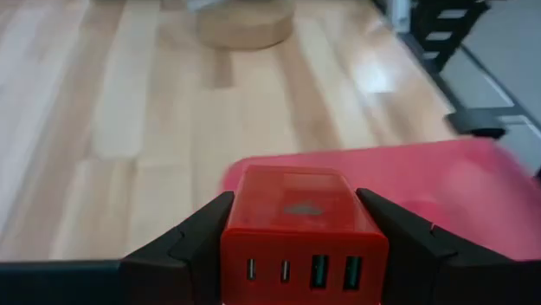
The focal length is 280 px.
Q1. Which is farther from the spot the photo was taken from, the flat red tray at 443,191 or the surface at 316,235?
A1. the flat red tray at 443,191

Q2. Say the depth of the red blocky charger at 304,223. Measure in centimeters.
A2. 7.3 centimeters

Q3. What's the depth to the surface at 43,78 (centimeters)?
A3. 27.6 centimeters

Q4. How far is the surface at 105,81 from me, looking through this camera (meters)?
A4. 0.281 meters

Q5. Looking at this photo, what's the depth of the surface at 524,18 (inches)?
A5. 76.7 inches

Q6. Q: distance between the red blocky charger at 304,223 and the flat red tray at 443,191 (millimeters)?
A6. 194 millimeters

